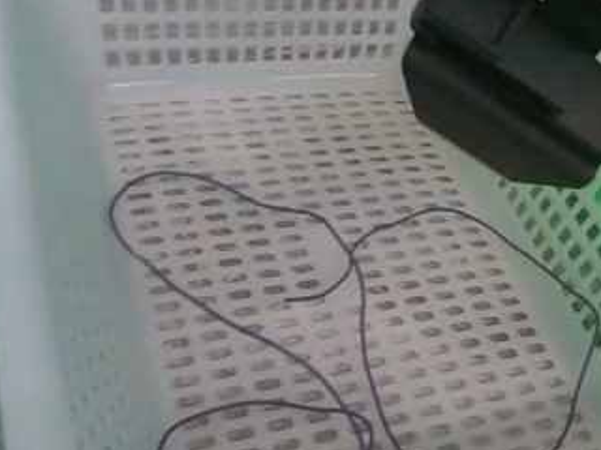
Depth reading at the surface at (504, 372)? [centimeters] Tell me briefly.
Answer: It's about 31.9 cm away.
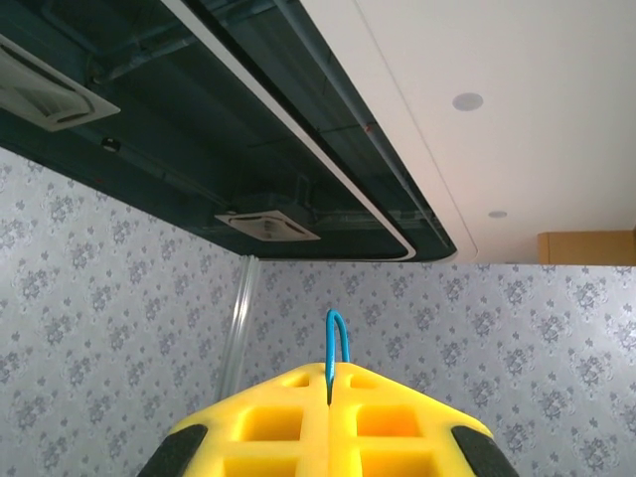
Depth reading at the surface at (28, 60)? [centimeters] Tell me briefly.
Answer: It's about 218.4 cm away.
